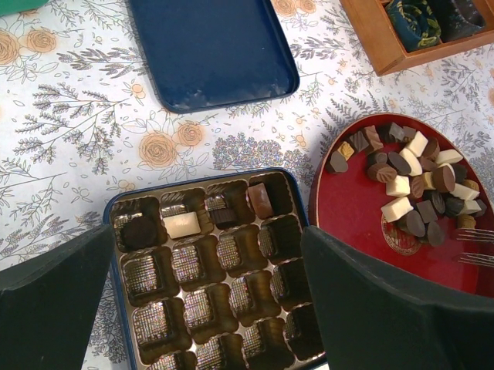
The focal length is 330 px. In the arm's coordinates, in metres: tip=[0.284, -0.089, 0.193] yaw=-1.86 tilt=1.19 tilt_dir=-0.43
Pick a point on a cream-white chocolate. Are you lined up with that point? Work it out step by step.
Cream-white chocolate: pixel (397, 207)
Going straight down, the gripper lands at: (150, 259)
Error right in the picture: about 0.304 m
Error up in the picture: about 0.073 m
Picture right, in the arm's axes = (cos(yaw), sin(yaw)) = (cos(-1.86), sin(-1.86)) = (-0.285, -0.958)
Picture up, in the arm's axes = (-sin(yaw), cos(yaw)) = (0.958, -0.285)
Move = error right * picture right + error up * picture up = 0.304 * (-0.285, -0.958) + 0.073 * (0.958, -0.285) = (-0.017, -0.312) m
New position = tip + move = (0.284, -0.089) + (-0.017, -0.312) = (0.267, -0.401) m
Length of the move = sqrt((-0.017)^2 + (-0.312)^2) = 0.312 m
Lined up (within 0.02 m)? 0.312 >= 0.02, so no
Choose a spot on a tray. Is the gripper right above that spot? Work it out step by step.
Tray: pixel (214, 293)
Going straight down, the gripper lands at: (150, 259)
Error right in the picture: about 0.063 m
Error up in the picture: about -0.028 m
Picture right, in the arm's axes = (cos(yaw), sin(yaw)) = (cos(-1.86), sin(-1.86)) = (-0.285, -0.958)
Picture up, in the arm's axes = (-sin(yaw), cos(yaw)) = (0.958, -0.285)
Move = error right * picture right + error up * picture up = 0.063 * (-0.285, -0.958) + (-0.028) * (0.958, -0.285) = (-0.045, -0.052) m
New position = tip + move = (0.284, -0.089) + (-0.045, -0.052) = (0.239, -0.141) m
Length of the move = sqrt((-0.045)^2 + (-0.052)^2) = 0.069 m
Lined up (within 0.02 m)? 0.069 >= 0.02, so no
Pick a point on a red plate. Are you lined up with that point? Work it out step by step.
Red plate: pixel (348, 196)
Going straight down, the gripper lands at: (150, 259)
Error right in the picture: about 0.242 m
Error up in the picture: about 0.085 m
Picture right, in the arm's axes = (cos(yaw), sin(yaw)) = (cos(-1.86), sin(-1.86)) = (-0.285, -0.958)
Picture up, in the arm's axes = (-sin(yaw), cos(yaw)) = (0.958, -0.285)
Move = error right * picture right + error up * picture up = 0.242 * (-0.285, -0.958) + 0.085 * (0.958, -0.285) = (0.012, -0.256) m
New position = tip + move = (0.284, -0.089) + (0.012, -0.256) = (0.296, -0.345) m
Length of the move = sqrt(0.012^2 + (-0.256)^2) = 0.256 m
Lined up (within 0.02 m)? 0.256 >= 0.02, so no
